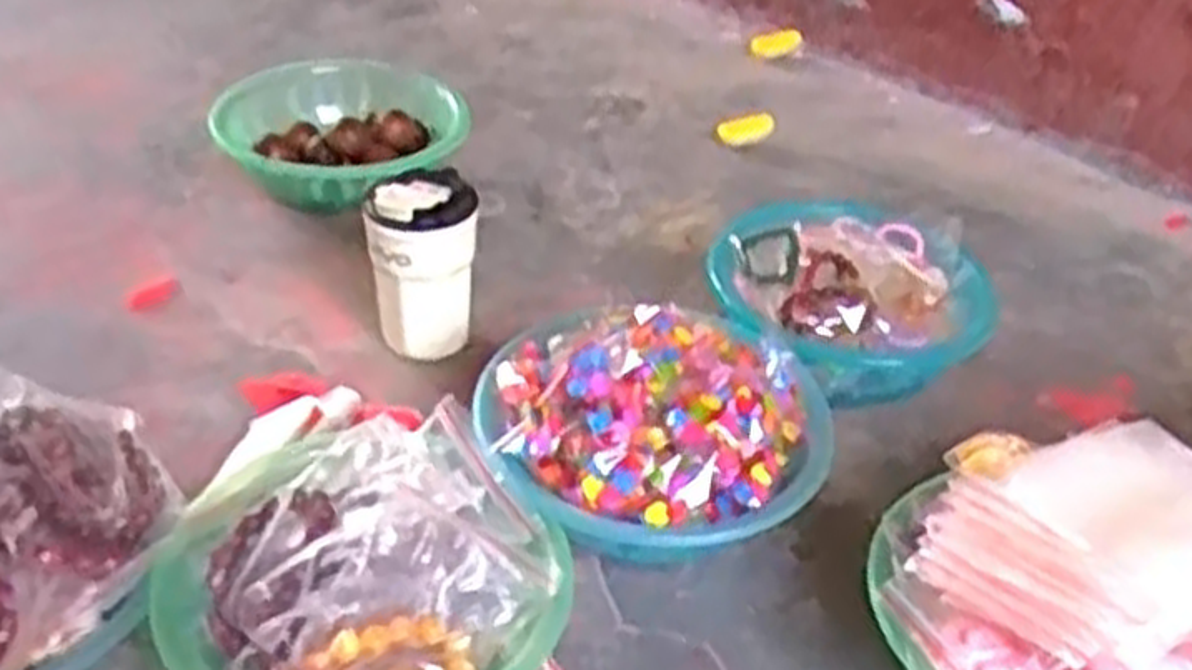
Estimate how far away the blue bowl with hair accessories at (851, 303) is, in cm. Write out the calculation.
Opposite edges: (715, 301), (998, 301)
True size ≈ 23.2 cm
Size in pixels = 998 - 715 = 283 px
Focal length ≈ 1280 px
Depth = focal length · true size / size in pixels = 1280 · 23.2 / 283 = 104.9 cm
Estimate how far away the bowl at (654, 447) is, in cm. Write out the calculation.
Opposite edges: (473, 427), (833, 427)
True size ≈ 24.8 cm
Size in pixels = 833 - 473 = 360 px
Depth = focal length · true size / size in pixels = 1280 · 24.8 / 360 = 88.2 cm
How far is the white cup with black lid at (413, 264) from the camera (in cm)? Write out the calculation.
Opposite edges: (419, 170), (419, 360)
True size ≈ 15.0 cm
Size in pixels = 360 - 170 = 190 px
Depth = focal length · true size / size in pixels = 1280 · 15.0 / 190 = 101.1 cm
